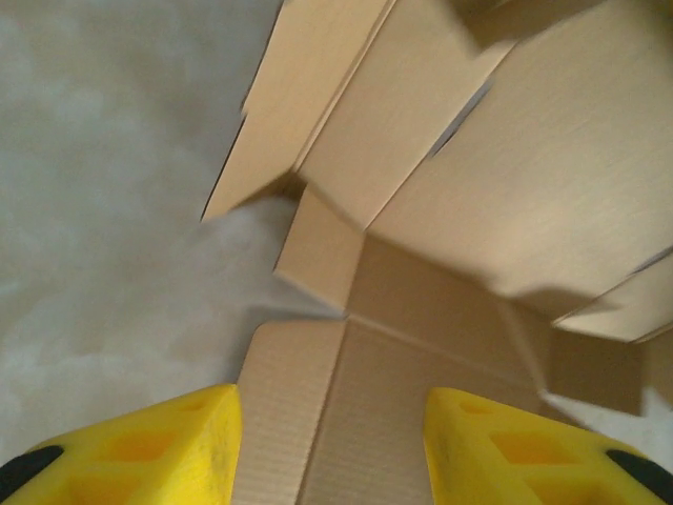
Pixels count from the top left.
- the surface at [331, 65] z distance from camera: 0.155 meters
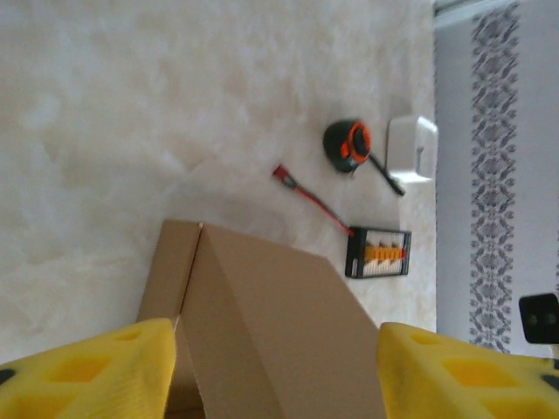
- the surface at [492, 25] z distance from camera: 0.600 meters
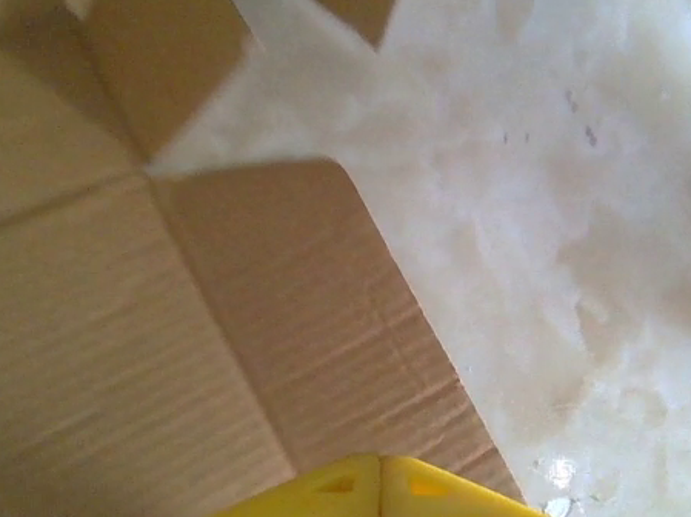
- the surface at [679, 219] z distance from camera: 0.204 meters
